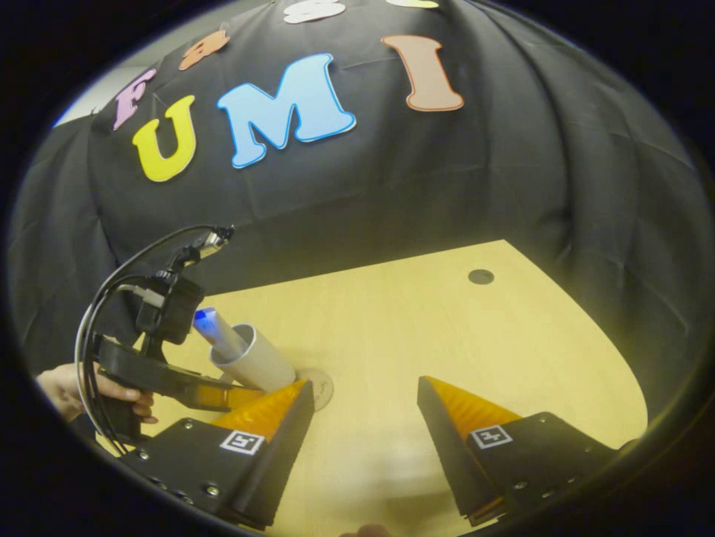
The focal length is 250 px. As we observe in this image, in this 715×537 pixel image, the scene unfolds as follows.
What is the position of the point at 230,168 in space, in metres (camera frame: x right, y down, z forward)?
(-0.358, -0.322, 0.552)

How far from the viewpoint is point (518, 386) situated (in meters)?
0.212

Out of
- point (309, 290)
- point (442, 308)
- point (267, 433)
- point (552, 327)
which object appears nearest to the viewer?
point (267, 433)

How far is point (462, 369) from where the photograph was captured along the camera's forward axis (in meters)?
0.268

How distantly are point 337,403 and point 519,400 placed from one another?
0.232 meters

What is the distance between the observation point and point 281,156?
0.521m

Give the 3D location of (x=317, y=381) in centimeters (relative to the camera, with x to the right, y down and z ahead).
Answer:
(-5.7, 17.9, 29.9)

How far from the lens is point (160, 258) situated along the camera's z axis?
26.98 inches

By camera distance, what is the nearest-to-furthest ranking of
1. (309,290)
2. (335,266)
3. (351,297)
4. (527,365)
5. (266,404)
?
(266,404), (527,365), (351,297), (309,290), (335,266)

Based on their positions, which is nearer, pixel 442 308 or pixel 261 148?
pixel 442 308

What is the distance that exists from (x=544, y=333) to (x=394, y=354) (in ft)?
0.780

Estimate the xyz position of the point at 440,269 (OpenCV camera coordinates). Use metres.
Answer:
(0.181, 0.002, 0.501)

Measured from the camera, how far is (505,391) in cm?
21.4

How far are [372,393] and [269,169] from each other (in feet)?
1.968

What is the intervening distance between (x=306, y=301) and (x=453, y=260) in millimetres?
350

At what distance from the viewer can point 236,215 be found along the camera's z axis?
2.027ft

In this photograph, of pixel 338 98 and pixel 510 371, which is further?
pixel 338 98

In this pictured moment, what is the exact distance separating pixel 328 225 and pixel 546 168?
2.042 feet

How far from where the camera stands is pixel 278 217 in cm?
60.5

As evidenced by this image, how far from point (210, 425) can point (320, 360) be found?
28.6cm

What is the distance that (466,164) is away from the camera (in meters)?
0.490

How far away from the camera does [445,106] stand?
0.409 meters

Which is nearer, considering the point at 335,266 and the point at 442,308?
the point at 442,308
